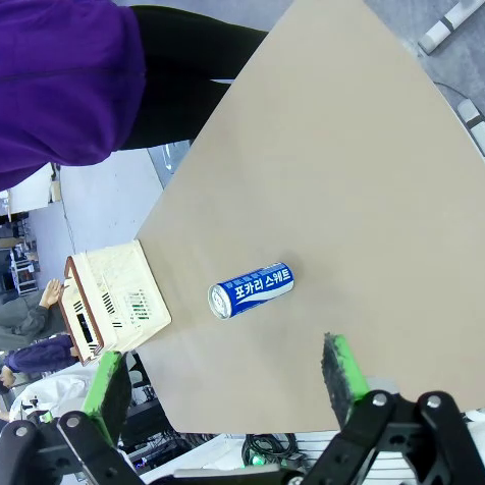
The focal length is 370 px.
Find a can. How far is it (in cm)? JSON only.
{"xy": [252, 290], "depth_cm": 52.1}
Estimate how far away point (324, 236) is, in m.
0.514
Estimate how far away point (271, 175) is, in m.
0.568
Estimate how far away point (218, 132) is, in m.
0.640
